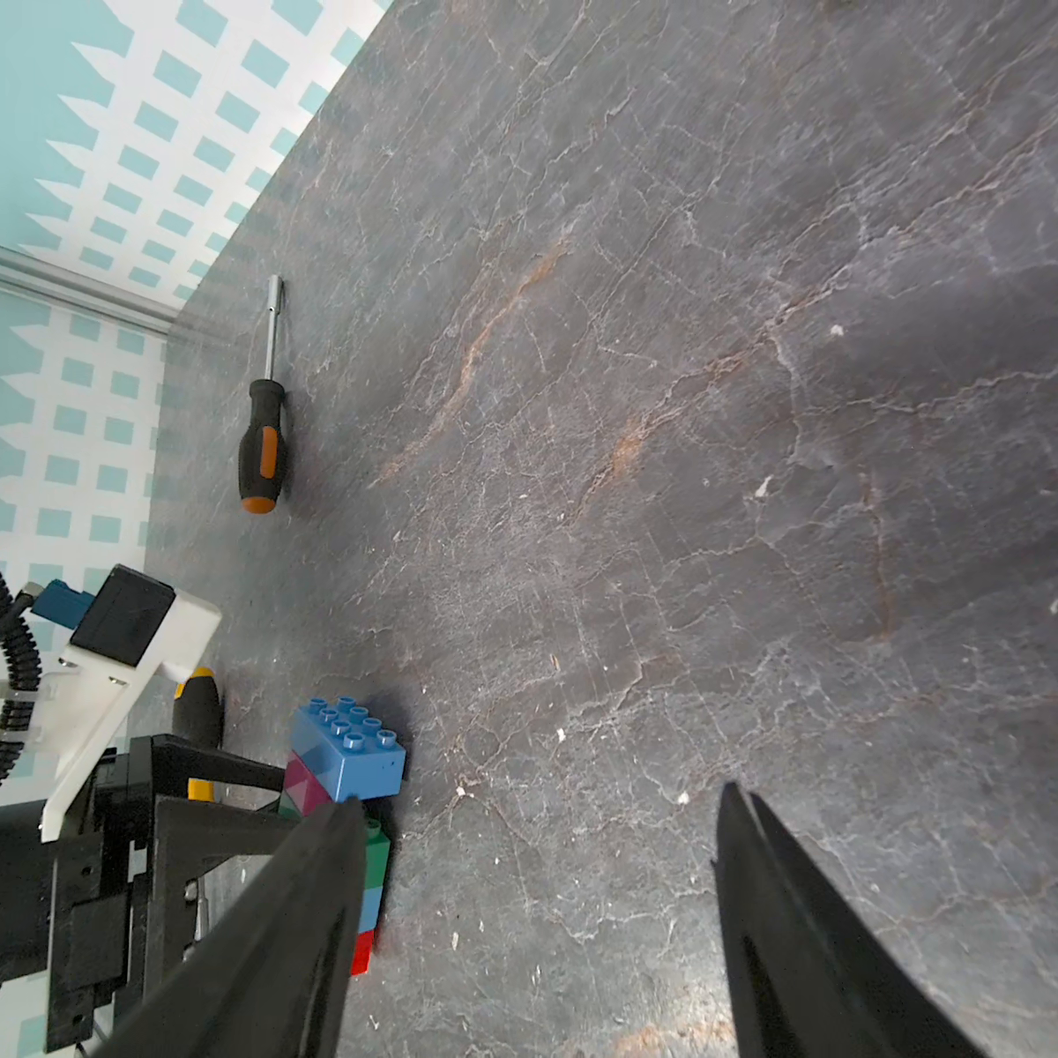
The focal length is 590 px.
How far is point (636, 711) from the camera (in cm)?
20.5
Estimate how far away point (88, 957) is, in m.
0.21
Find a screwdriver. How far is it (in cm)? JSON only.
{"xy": [262, 443], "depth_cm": 43.0}
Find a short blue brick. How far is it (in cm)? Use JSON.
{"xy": [344, 743], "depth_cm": 28.0}
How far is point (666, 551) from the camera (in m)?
0.21
